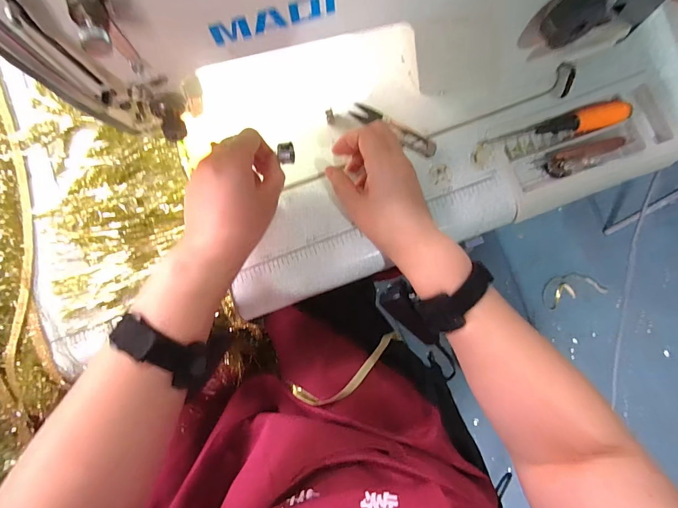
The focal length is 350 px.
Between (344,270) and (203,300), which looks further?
(344,270)

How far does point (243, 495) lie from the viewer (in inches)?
14.36

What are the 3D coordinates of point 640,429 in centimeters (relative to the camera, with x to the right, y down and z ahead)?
(108.4, 63.2, 125.7)

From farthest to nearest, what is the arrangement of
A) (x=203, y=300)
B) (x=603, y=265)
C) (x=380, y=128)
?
(x=603, y=265) → (x=380, y=128) → (x=203, y=300)

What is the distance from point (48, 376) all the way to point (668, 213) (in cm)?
160.3

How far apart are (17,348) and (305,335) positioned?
0.974 feet

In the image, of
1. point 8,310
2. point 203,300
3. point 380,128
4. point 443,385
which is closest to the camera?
point 203,300

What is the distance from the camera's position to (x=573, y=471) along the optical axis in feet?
0.877

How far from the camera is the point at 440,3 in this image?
0.832 ft

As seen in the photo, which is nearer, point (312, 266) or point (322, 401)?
point (312, 266)

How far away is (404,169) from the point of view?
0.312 meters

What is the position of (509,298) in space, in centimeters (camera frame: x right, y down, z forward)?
(50.8, 13.2, 103.9)

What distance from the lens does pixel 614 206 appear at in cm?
101.6

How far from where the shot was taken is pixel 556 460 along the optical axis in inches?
11.06

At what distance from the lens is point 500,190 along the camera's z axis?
1.196ft

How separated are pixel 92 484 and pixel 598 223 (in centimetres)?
125.2

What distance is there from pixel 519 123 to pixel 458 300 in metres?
0.213

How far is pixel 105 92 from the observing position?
0.241m

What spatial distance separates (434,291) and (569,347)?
94.9 centimetres

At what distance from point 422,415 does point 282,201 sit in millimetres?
308

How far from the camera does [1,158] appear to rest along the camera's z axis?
38.7cm

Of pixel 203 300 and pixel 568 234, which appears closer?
pixel 203 300

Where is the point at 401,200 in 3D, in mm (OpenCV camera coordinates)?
(54, -47, 305)
